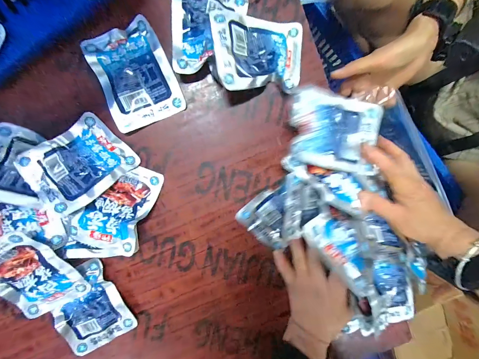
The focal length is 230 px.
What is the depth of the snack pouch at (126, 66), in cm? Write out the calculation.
Edge pixels: (114, 28), (157, 121)
Actual size ≈ 13.9 cm
Apparent size = √((157 − 114)² + (121 − 28)²) = 102 px
Depth = focal length × actual size / apparent size = 230 × 13.9 / 102 = 31.3 cm
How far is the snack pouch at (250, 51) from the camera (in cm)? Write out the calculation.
Edge pixels: (213, 51), (301, 51)
Actual size ≈ 11.4 cm
Apparent size = 301 − 213 = 88 px
Depth = focal length × actual size / apparent size = 230 × 11.4 / 88 = 29.8 cm
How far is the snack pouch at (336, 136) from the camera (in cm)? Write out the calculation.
Edge pixels: (289, 119), (382, 119)
Actual size ≈ 12.3 cm
Apparent size = 382 − 289 = 93 px
Depth = focal length × actual size / apparent size = 230 × 12.3 / 93 = 30.4 cm
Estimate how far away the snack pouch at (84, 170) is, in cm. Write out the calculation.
Edge pixels: (35, 193), (115, 135)
Actual size ≈ 13.3 cm
Apparent size = √((115 − 35)² + (193 − 135)²) = 99 px
Depth = focal length × actual size / apparent size = 230 × 13.3 / 99 = 30.9 cm
